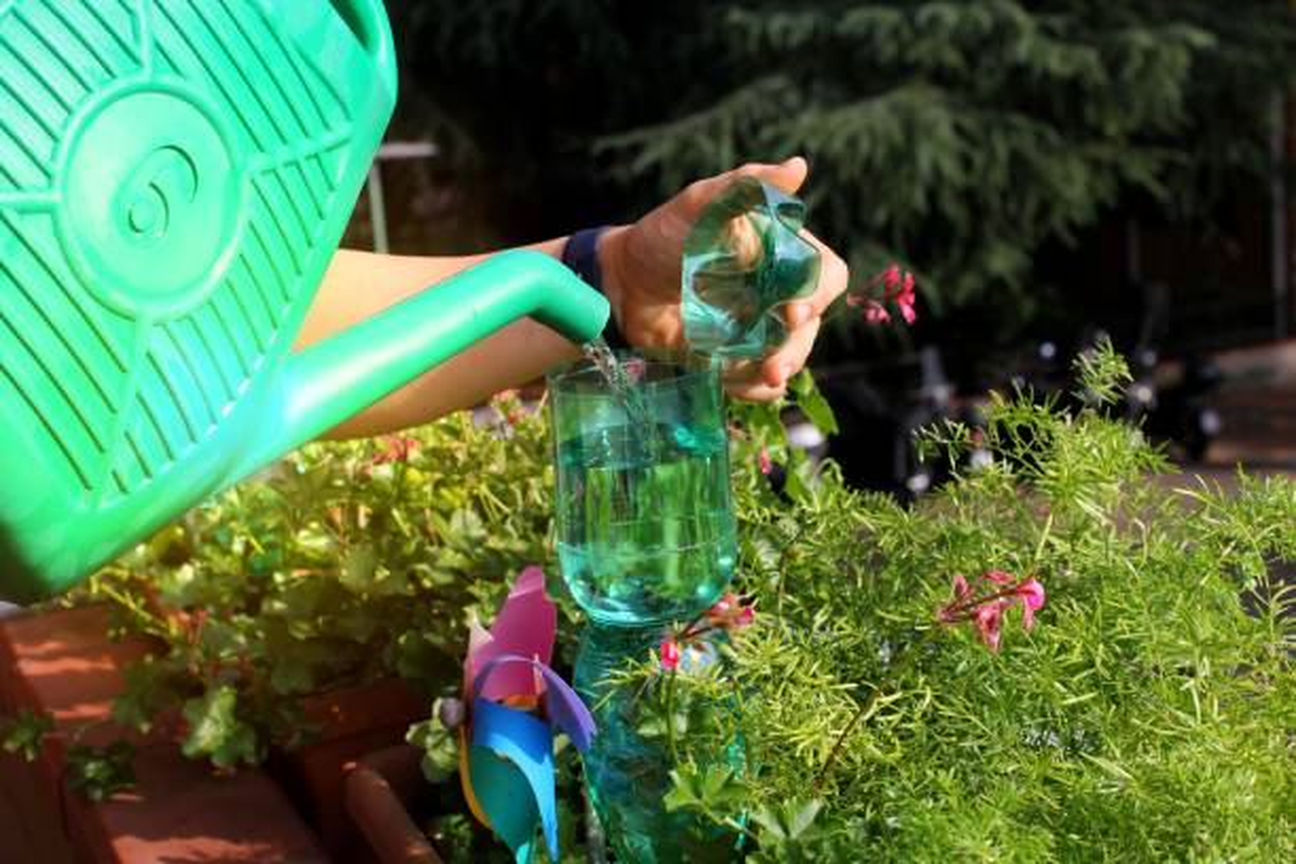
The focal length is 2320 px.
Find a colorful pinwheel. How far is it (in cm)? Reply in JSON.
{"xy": [517, 718], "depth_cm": 118.8}
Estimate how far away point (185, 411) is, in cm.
90.2
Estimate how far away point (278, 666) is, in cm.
164.5
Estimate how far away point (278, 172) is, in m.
0.924
